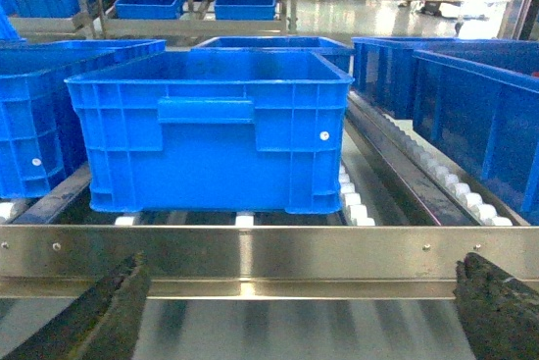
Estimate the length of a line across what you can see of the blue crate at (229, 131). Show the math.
Real span ≈ 29.8 cm
Endpoints: (83, 130), (341, 132)
Span in the image = √((341 − 83)² + (132 − 130)²) = 258 px
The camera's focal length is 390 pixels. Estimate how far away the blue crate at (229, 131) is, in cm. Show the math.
Distance = focal length × real span / span in the image = 390 × 29.8 / 258 = 45.0 cm
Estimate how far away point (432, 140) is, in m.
0.749
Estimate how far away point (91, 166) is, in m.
0.469
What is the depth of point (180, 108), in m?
0.420
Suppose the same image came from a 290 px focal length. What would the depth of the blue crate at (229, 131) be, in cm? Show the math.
Distance = focal length × real span / span in the image = 290 × 29.8 / 258 = 33.5 cm
